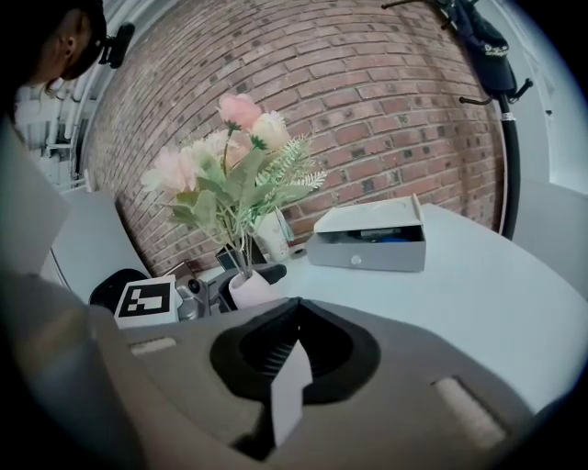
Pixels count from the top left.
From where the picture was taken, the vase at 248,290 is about 14.6 centimetres away.
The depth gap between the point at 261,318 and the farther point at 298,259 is 33.3 centimetres.
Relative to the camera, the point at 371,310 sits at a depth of 18.0 centimetres.
